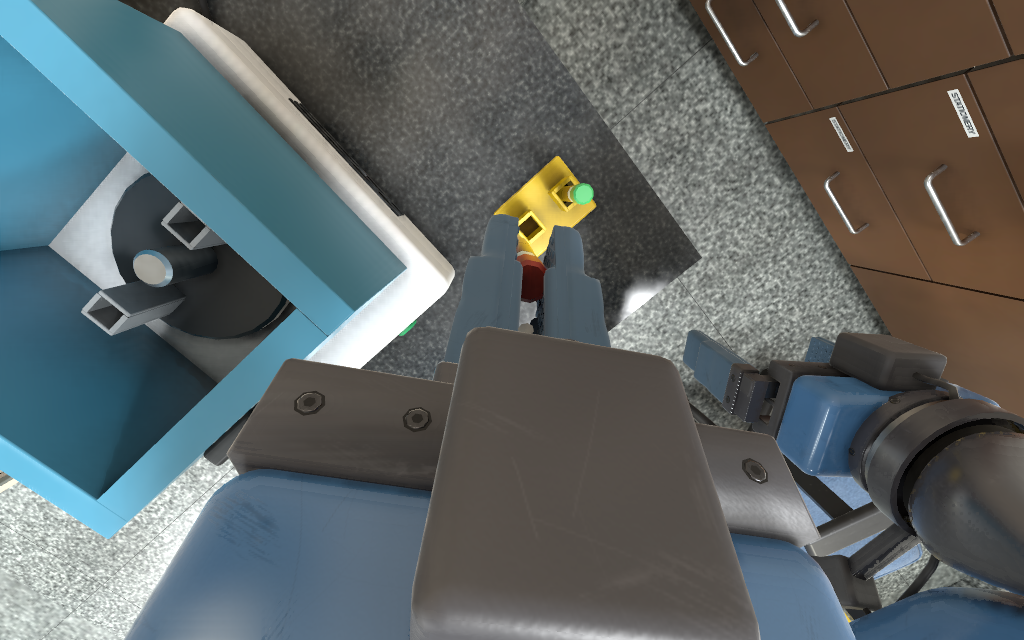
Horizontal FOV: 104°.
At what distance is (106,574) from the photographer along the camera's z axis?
61.92 inches

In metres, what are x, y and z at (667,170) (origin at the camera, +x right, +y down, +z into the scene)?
(0.460, -0.442, 1.200)

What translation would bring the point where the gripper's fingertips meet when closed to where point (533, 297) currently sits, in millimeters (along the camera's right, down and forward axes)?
(1, 18, -19)

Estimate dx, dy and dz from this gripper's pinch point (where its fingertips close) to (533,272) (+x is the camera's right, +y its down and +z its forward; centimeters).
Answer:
(0.1, 1.0, -2.1)

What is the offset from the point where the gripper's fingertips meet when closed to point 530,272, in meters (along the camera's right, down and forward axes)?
(0.000, 0.010, -0.021)

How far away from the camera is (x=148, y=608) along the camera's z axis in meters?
0.046

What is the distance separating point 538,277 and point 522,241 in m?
0.072

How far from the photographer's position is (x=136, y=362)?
30.0 cm

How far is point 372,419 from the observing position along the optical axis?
6.7cm

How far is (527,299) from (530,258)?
0.047ft

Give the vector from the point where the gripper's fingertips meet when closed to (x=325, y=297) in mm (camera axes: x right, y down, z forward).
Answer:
(-98, 15, 43)

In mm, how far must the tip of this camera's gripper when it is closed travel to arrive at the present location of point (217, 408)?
187

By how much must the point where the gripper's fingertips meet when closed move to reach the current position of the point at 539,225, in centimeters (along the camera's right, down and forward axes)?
(1.8, -5.9, 20.8)

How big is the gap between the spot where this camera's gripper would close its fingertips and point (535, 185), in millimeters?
242

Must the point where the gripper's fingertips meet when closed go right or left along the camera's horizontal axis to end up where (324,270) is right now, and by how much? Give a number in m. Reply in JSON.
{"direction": "left", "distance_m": 0.101}

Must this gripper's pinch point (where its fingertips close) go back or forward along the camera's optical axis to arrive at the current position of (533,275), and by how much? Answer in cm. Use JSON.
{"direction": "back", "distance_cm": 2.1}

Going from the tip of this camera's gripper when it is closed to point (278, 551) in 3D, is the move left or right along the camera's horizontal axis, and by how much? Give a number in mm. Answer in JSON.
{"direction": "left", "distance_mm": 36}

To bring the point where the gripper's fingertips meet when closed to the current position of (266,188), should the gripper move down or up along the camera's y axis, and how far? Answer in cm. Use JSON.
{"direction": "up", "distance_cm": 4.4}

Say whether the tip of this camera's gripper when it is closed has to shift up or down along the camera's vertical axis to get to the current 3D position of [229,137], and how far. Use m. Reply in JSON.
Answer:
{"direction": "up", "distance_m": 0.073}
